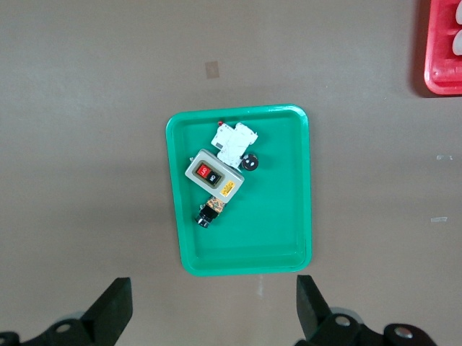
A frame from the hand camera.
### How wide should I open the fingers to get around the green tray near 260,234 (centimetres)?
26.0

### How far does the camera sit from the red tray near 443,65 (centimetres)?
50.3

